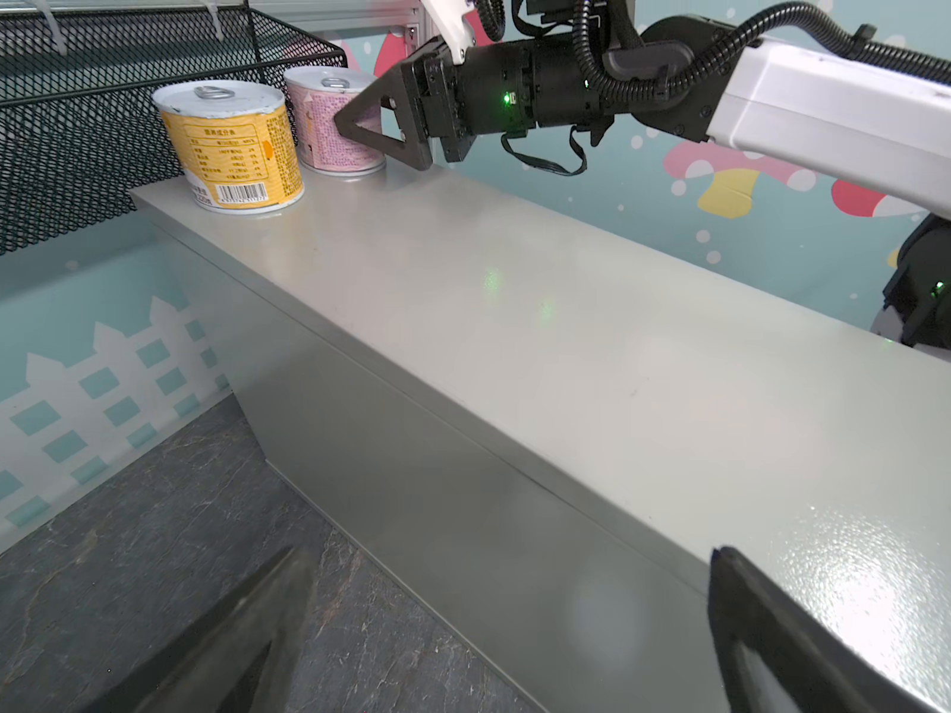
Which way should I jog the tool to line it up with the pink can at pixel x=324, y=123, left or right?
Left

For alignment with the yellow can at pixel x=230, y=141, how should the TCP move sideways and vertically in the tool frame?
Left by 17.3 cm and up by 8.2 cm

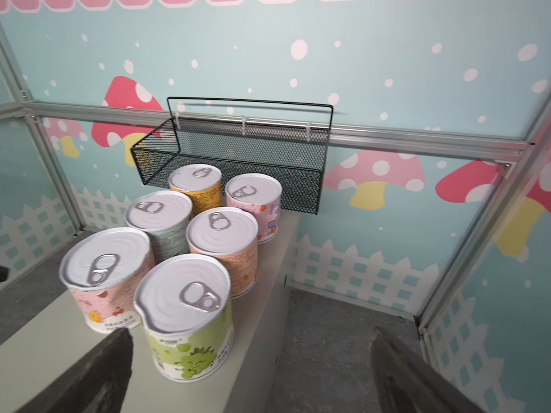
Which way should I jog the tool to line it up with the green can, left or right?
Left

